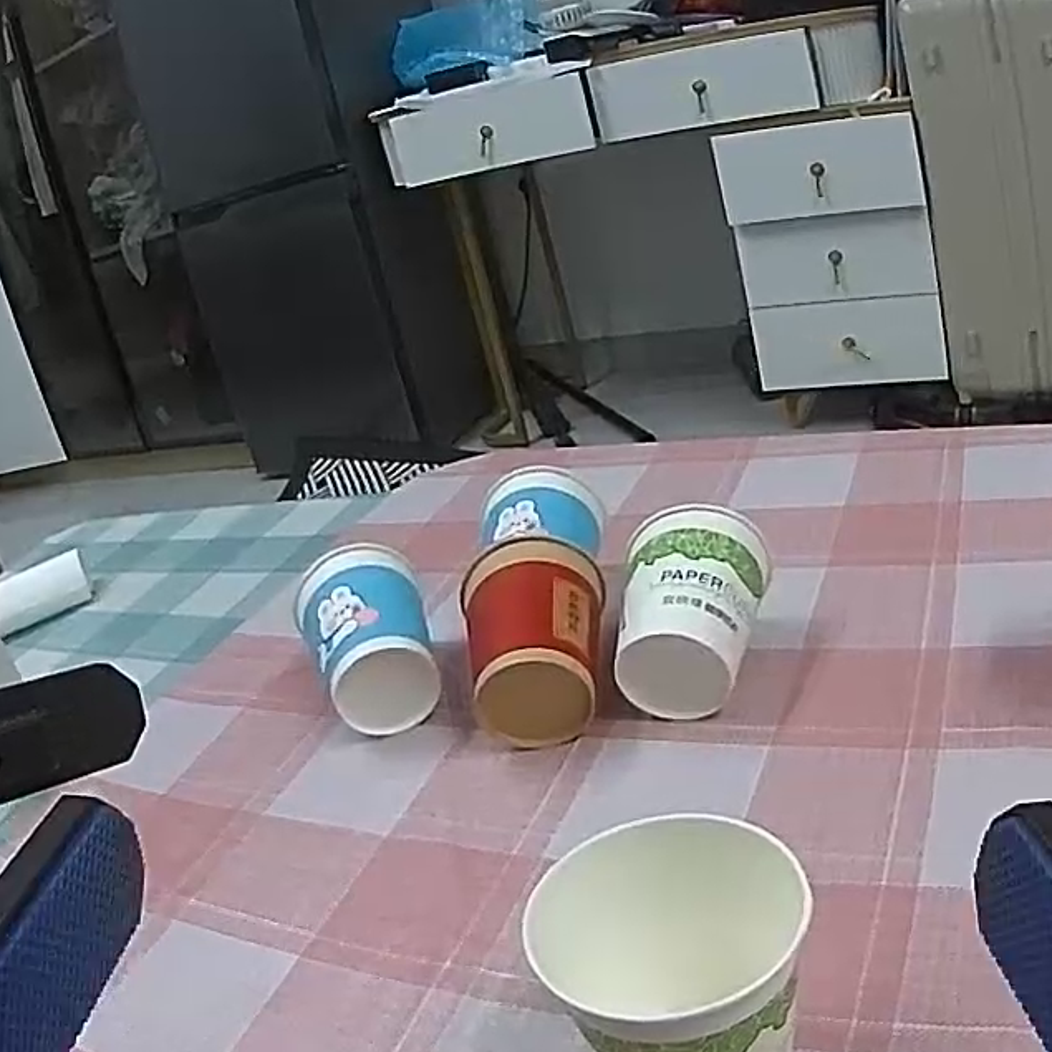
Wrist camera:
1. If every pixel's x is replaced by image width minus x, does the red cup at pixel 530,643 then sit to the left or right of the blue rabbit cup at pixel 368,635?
left
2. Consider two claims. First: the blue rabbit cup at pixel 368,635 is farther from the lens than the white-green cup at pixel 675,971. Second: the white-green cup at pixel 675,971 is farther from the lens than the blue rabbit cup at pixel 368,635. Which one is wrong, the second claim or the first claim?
the second claim
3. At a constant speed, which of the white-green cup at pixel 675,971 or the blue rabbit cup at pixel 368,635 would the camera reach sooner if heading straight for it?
the white-green cup
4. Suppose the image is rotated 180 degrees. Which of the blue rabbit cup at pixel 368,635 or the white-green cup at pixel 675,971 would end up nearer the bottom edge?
the blue rabbit cup
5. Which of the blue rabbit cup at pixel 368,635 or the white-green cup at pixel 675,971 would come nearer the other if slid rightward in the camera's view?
the blue rabbit cup
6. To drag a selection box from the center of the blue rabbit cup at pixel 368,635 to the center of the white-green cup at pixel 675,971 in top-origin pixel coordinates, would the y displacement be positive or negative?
positive
